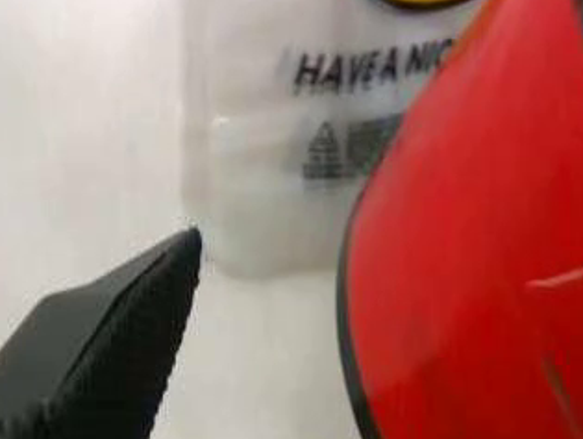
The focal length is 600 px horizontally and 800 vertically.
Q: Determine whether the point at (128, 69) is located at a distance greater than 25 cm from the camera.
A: Yes
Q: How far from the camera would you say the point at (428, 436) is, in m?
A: 0.220
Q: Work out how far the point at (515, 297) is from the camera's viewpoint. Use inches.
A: 6.7
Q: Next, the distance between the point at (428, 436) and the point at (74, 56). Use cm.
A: 27.1
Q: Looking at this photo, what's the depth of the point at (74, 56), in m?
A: 0.378
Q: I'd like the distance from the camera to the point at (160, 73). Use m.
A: 0.391
